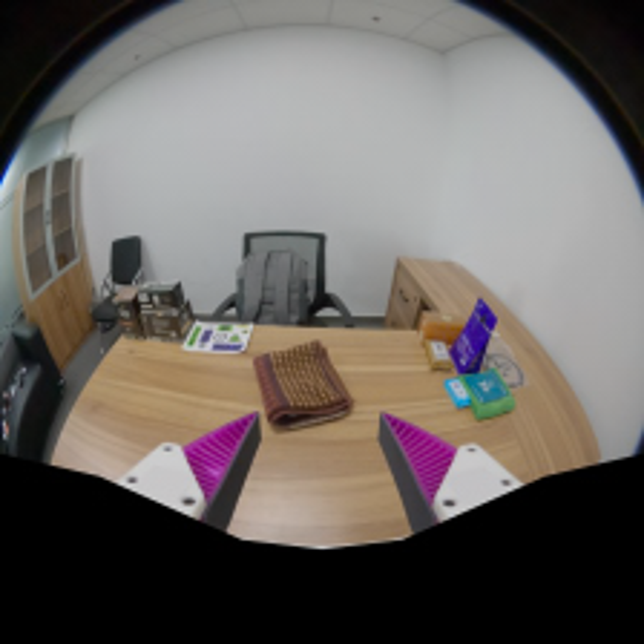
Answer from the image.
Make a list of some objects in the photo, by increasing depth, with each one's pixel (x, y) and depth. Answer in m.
green box: [490, 395]; 0.501 m
brown folded cloth: [300, 383]; 0.515 m
blue small box: [455, 389]; 0.536 m
brown cardboard box: [127, 303]; 0.556 m
brown cardboard box: [153, 294]; 0.562 m
purple snack bag: [467, 355]; 0.591 m
brown cardboard box: [168, 323]; 0.606 m
brown cardboard box: [438, 355]; 0.627 m
brown cardboard box: [435, 326]; 0.686 m
gray backpack: [271, 286]; 1.080 m
black office chair: [309, 245]; 1.195 m
wooden side cabinet: [409, 300]; 1.233 m
black office chair: [125, 263]; 1.514 m

